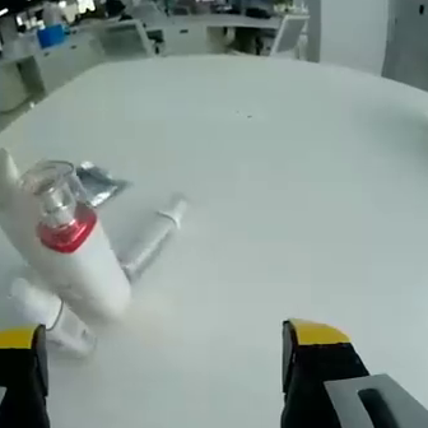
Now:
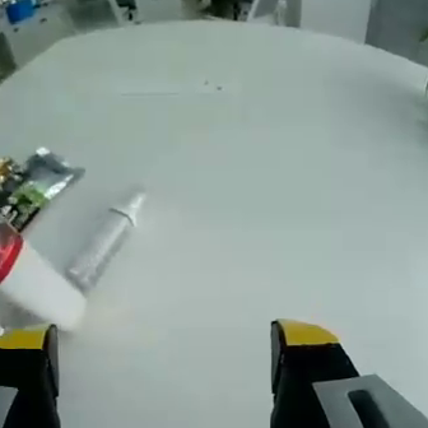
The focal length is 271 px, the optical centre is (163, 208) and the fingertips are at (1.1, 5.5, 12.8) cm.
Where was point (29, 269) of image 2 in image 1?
[95, 249]
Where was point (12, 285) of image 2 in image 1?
[79, 259]
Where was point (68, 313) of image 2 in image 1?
[117, 301]
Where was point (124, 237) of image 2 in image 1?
[167, 239]
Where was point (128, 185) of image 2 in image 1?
[171, 192]
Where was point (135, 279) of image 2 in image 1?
[178, 275]
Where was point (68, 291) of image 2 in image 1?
[121, 277]
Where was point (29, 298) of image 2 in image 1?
[91, 275]
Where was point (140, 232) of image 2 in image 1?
[182, 235]
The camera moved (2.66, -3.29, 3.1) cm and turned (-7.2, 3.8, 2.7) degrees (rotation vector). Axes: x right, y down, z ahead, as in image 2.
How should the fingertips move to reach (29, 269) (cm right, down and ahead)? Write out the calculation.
Match in image 1: (95, 249)
Lens distortion: too large to triangulate
Estimated depth ≈ 15.6 cm
Right of the camera ≈ -8.6 cm
Down from the camera ≈ 3.9 cm
Offset = (right, down, depth) − fingertips = (-8.6, 3.9, 15.6) − (1.1, 5.5, 12.8) = (-9.7, -1.6, 2.8) cm
Between the fingers? no
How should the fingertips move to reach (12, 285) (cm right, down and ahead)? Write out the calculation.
Match in image 1: (79, 259)
Lens distortion: too large to triangulate
Estimated depth ≈ 14.4 cm
Right of the camera ≈ -9.4 cm
Down from the camera ≈ 4.8 cm
Offset = (right, down, depth) − fingertips = (-9.4, 4.8, 14.4) − (1.1, 5.5, 12.8) = (-10.5, -0.7, 1.6) cm
Between the fingers? no
